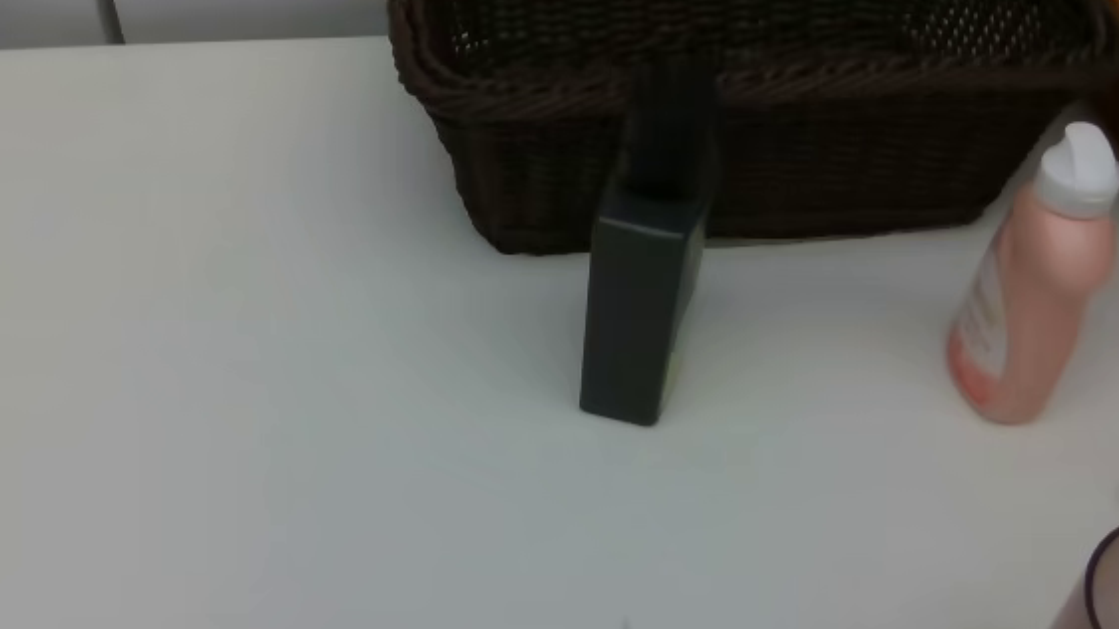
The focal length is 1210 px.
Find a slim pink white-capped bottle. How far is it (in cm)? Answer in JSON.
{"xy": [1050, 257], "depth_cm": 42.5}
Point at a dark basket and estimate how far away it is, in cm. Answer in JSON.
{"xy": [895, 68], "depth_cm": 47.2}
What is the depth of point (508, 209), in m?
0.521
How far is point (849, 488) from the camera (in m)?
0.467
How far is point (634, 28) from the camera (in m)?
0.630
